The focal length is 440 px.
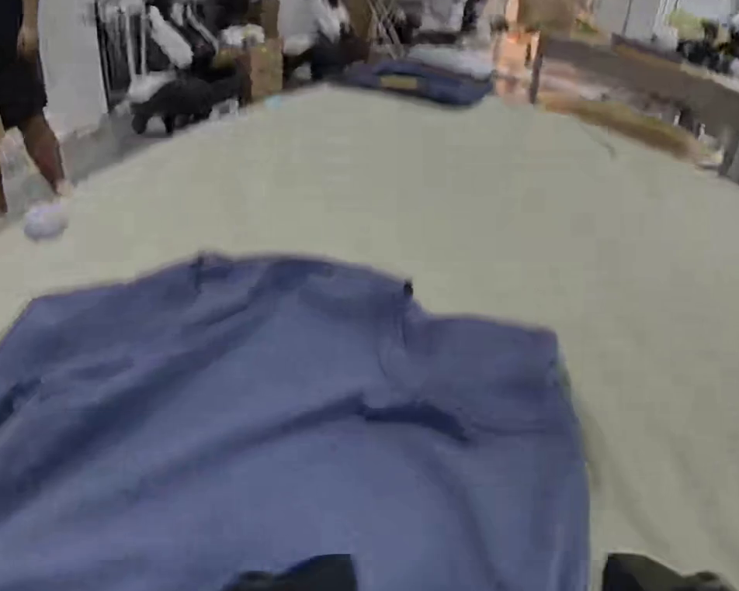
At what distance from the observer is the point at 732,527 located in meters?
0.164

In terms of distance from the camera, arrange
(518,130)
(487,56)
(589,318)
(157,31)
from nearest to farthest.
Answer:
1. (589,318)
2. (518,130)
3. (157,31)
4. (487,56)

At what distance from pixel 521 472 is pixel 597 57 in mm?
1421

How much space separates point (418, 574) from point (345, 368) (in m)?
0.125

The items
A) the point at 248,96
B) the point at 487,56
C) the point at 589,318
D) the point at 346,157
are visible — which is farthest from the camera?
the point at 487,56

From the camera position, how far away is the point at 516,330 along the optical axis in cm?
25.8

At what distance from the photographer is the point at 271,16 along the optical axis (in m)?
3.989

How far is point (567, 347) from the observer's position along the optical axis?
0.276 meters

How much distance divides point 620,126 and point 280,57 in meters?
2.295

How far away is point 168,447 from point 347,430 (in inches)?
3.84

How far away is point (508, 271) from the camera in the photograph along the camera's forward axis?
34.3 cm

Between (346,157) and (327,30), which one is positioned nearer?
(346,157)

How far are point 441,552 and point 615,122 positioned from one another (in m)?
1.674

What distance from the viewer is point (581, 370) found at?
0.851ft

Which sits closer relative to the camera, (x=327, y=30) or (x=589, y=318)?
(x=589, y=318)

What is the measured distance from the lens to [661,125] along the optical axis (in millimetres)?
1460

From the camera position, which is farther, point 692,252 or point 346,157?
point 346,157

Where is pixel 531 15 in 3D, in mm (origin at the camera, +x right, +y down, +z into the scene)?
(439, -892, 1149)

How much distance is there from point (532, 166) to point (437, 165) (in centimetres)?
13.1

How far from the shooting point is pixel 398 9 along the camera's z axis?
3.694m

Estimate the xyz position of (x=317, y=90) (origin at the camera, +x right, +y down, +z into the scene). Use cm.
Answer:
(-11.2, -38.5, 79.0)

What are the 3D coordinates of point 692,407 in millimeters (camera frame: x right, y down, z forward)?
(214, 71, 233)

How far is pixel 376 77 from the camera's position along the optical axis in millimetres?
781
